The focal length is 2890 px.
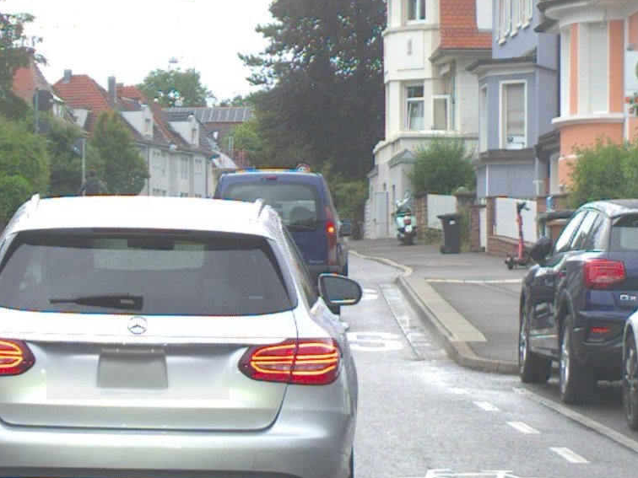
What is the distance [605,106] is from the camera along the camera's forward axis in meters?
58.6

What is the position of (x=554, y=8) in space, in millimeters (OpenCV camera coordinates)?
(5895, -5756, 72738)

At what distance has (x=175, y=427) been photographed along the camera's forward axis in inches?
424

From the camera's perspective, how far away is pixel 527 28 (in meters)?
77.5

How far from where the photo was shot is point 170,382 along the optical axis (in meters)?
10.8

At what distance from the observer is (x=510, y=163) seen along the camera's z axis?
72659 millimetres

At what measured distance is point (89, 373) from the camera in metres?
10.8

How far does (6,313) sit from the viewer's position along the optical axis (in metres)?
11.0

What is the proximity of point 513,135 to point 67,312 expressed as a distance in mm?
60951

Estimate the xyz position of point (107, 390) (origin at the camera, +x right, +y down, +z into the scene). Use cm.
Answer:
(-79, 56, 1075)

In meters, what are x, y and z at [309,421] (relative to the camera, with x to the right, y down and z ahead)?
(-0.04, 0.68, 10.85)

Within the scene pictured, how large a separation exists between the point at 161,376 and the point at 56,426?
2.31 m

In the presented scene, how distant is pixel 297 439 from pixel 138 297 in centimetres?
81

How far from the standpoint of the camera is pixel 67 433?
10.8 metres

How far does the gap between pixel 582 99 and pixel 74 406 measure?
59723mm

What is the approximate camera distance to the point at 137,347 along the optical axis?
10770mm

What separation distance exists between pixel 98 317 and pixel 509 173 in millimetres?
62056
